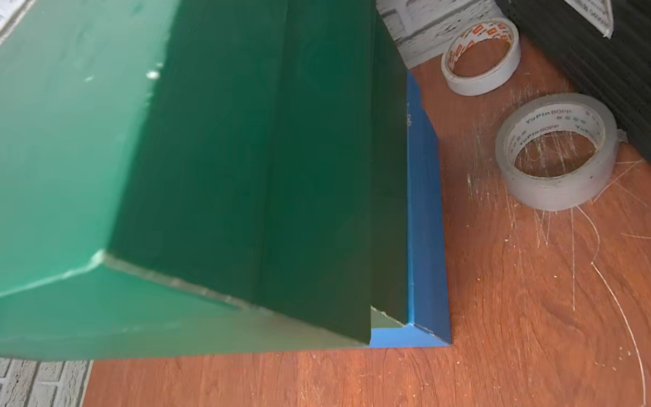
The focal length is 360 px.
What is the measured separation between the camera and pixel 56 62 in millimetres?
159

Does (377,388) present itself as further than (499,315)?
Yes

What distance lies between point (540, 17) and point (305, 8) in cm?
31.0

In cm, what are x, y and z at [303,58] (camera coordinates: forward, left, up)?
(15.9, 0.9, 5.6)

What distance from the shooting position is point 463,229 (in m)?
0.399

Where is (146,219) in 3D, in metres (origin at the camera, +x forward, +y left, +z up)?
(0.081, 0.039, -0.004)

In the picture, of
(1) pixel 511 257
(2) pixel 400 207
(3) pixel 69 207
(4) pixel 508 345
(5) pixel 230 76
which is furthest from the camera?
(1) pixel 511 257

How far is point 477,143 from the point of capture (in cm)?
43.4

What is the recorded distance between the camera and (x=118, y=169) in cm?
8.3

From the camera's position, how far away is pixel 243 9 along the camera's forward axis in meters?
0.128

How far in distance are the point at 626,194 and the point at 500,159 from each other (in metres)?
0.113

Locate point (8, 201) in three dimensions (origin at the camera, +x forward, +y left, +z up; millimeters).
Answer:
(124, 104, 0)

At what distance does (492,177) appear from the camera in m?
0.405

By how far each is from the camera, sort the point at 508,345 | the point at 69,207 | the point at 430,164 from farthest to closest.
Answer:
1. the point at 430,164
2. the point at 508,345
3. the point at 69,207

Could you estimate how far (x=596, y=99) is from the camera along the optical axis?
13.01 inches

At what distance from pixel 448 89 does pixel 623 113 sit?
21.9 cm

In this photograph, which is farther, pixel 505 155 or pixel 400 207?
pixel 505 155

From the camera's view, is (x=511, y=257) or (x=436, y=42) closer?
(x=511, y=257)

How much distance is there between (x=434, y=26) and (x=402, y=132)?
28.6 cm

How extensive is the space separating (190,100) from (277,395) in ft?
1.427

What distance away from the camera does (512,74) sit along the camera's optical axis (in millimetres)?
445

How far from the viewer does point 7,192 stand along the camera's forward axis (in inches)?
5.15

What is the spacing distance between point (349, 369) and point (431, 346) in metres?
0.102
